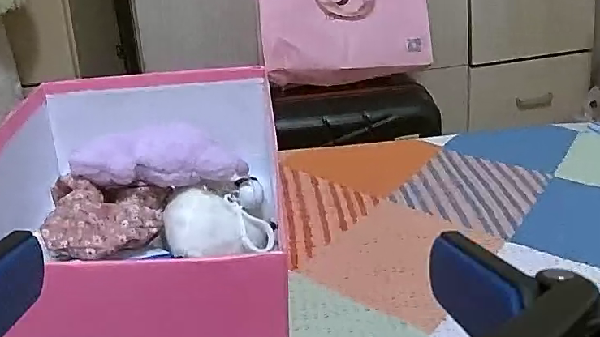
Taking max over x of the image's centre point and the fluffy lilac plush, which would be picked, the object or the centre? the centre
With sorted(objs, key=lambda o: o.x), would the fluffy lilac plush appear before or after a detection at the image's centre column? before
